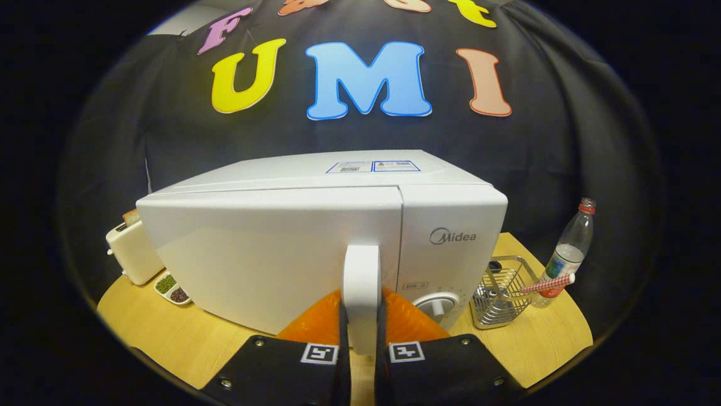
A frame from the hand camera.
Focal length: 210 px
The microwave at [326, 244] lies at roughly 0.122 m from the camera.
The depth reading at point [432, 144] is 0.527 m.
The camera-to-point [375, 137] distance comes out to 0.536 m.
